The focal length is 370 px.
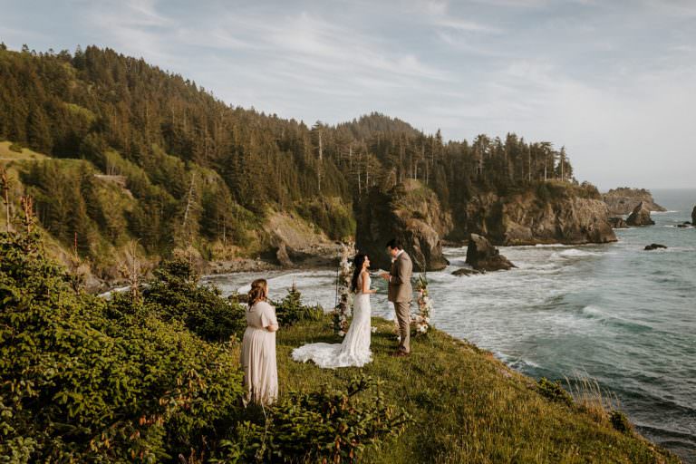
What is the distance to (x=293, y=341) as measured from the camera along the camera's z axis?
43.0 feet

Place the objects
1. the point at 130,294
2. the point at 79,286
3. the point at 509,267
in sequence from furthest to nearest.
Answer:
the point at 509,267 > the point at 130,294 > the point at 79,286

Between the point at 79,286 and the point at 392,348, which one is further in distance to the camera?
the point at 392,348

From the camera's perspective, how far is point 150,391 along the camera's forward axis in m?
4.99

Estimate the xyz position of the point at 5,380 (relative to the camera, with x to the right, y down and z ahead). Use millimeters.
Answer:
(-3962, 1716, 4266)

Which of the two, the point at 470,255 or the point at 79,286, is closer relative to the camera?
the point at 79,286

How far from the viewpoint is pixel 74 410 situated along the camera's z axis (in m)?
4.46

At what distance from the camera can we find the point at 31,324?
15.3 ft

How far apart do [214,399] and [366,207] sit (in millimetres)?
56103

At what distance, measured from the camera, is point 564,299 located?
33.1 metres

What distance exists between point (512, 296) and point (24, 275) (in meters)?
36.5

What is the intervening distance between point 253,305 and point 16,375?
3.44 m

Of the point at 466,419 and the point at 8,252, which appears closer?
the point at 8,252

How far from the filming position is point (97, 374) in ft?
15.0

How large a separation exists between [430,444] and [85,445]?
5305mm

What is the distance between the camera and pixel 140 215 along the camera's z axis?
60.4 metres

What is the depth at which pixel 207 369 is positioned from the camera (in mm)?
5438

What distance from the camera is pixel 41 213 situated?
171 feet

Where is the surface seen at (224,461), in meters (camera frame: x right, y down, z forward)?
(-1.46, 2.72, 4.36)

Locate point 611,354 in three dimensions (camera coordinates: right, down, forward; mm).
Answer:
(14251, 6647, 19938)

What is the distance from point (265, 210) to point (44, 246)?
2910 inches

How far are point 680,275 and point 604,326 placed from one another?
25.9 meters

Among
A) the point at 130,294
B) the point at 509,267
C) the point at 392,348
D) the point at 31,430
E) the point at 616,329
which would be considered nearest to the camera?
the point at 31,430
